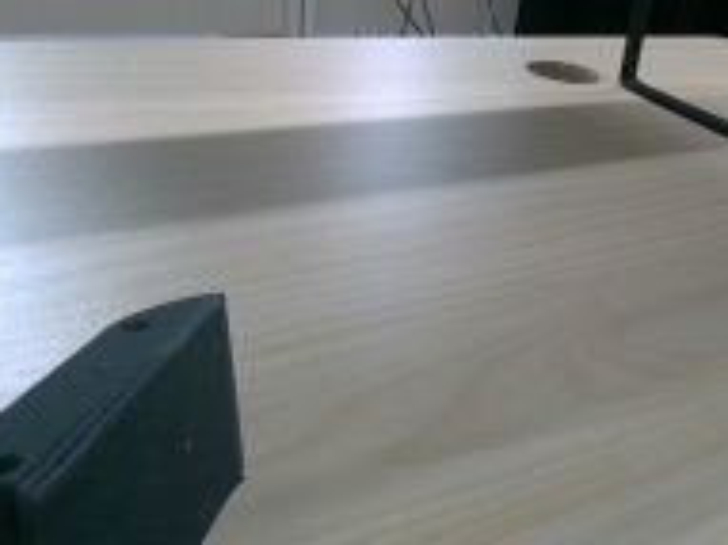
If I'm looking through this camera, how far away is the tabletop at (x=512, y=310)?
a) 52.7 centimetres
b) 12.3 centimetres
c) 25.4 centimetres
c)
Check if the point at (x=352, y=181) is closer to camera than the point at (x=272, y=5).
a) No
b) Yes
b)
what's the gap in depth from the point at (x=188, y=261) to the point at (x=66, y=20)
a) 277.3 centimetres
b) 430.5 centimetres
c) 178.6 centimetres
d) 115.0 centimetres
d)
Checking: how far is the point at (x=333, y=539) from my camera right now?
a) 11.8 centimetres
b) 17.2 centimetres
b)
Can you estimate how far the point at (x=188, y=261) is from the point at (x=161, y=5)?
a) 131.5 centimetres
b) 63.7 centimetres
a)
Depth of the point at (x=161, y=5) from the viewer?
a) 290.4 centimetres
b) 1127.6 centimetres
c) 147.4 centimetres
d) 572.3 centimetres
c)
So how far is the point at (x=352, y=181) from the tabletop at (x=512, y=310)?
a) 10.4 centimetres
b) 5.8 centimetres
a)
